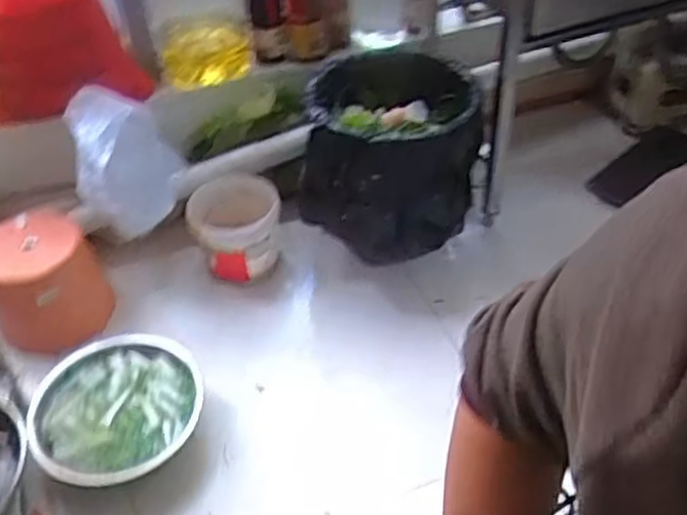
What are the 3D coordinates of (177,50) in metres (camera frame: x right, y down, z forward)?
(-0.471, -0.586, 2.109)

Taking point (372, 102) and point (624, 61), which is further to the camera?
point (624, 61)

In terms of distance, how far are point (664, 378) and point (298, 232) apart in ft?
6.151

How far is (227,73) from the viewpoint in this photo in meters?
2.122

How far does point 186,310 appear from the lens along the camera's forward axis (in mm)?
2142

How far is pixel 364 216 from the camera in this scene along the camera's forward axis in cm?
182.1

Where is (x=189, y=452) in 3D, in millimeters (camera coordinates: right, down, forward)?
(-333, 423, 1622)

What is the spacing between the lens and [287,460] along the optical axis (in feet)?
5.494

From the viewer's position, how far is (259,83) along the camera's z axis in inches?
84.66

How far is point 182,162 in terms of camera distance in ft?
6.909

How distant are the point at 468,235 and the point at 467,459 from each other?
64.66 inches

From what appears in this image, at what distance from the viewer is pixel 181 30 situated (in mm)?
2233

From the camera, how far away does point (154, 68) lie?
2315mm

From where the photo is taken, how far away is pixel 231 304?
7.212ft

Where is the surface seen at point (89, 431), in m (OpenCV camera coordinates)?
(-0.544, 0.373, 1.609)

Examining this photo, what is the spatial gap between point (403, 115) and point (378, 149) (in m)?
0.320

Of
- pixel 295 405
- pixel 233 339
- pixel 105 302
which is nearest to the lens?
pixel 295 405

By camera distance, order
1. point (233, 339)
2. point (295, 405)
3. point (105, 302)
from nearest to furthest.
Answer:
point (295, 405)
point (105, 302)
point (233, 339)

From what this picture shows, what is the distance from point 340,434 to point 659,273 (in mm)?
1533

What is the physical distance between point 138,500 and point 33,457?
0.734 ft

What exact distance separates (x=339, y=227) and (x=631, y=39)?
1126 mm

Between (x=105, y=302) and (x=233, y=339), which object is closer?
(x=105, y=302)

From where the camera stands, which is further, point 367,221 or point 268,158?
point 268,158
